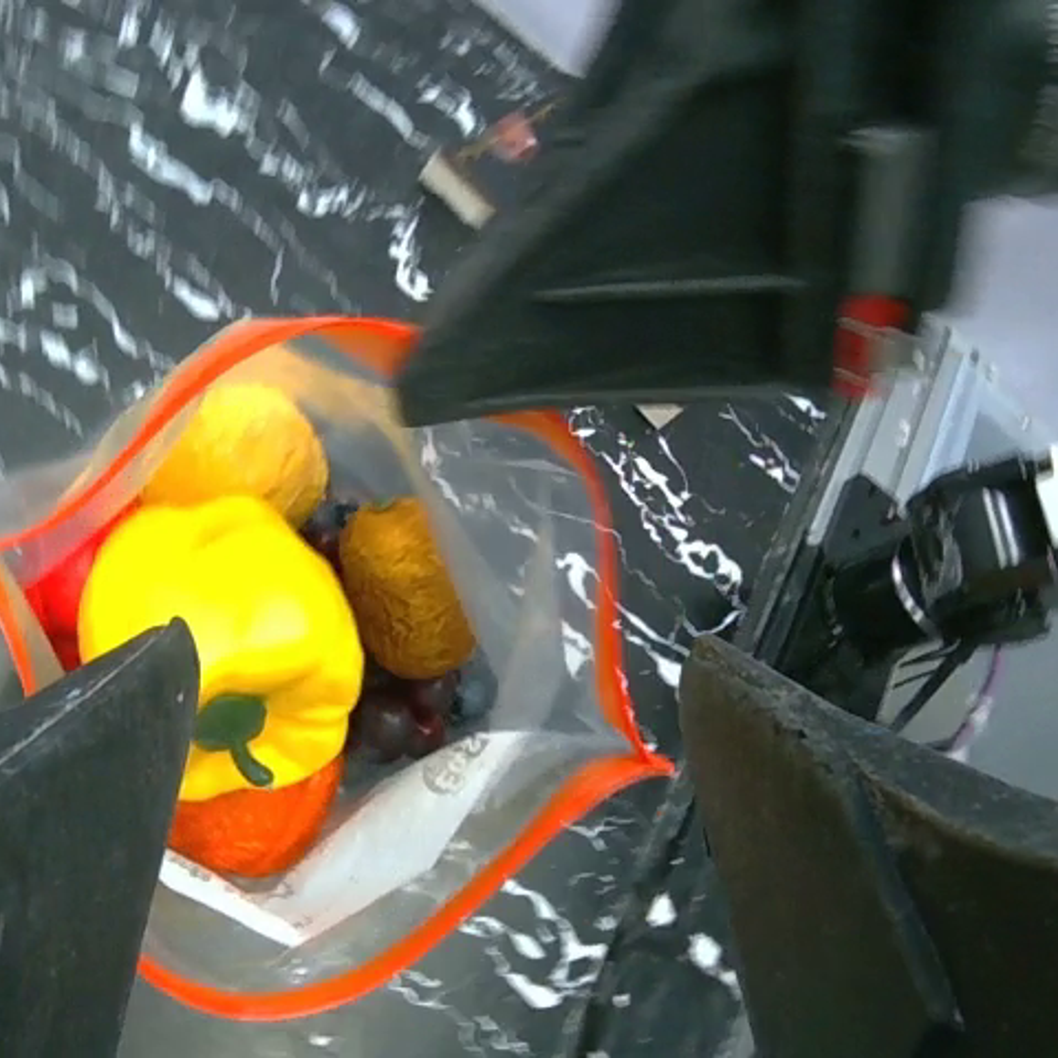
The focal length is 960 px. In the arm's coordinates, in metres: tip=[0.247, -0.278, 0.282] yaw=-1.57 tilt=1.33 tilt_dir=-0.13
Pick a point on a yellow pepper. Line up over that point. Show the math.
Yellow pepper: pixel (212, 563)
Spot straight below the gripper: (235, 779)
Gap right in the image ≈ -0.016 m
Gap up in the image ≈ 0.050 m
Image right, in the arm's axes = (cos(yaw), sin(yaw)) = (cos(-1.57), sin(-1.57)) = (0.001, -1.000)
Image up, in the arm's axes = (-sin(yaw), cos(yaw)) = (1.000, 0.001)
Move = gap right · image right + gap up · image up = -0.016 · (0.001, -1.000) + 0.050 · (1.000, 0.001) = (0.050, 0.016) m
Goal = tip + move = (0.247, -0.278) + (0.050, 0.016) = (0.297, -0.262) m
Distance to move = √(0.050² + 0.016²) = 0.052 m
Lined up before moving (within 0.02 m)? 0.052 ≥ 0.02, so no
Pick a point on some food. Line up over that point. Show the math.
Food: pixel (406, 607)
Spot straight below the gripper: (235, 779)
Gap right in the image ≈ 0.053 m
Gap up in the image ≈ 0.061 m
Image right, in the arm's axes = (cos(yaw), sin(yaw)) = (cos(-1.57), sin(-1.57)) = (0.001, -1.000)
Image up, in the arm's axes = (-sin(yaw), cos(yaw)) = (1.000, 0.001)
Move = gap right · image right + gap up · image up = 0.053 · (0.001, -1.000) + 0.061 · (1.000, 0.001) = (0.061, -0.053) m
Goal = tip + move = (0.247, -0.278) + (0.061, -0.053) = (0.308, -0.331) m
Distance to move = √(0.061² + (-0.053)²) = 0.081 m
Lined up before moving (within 0.02 m)? 0.081 ≥ 0.02, so no
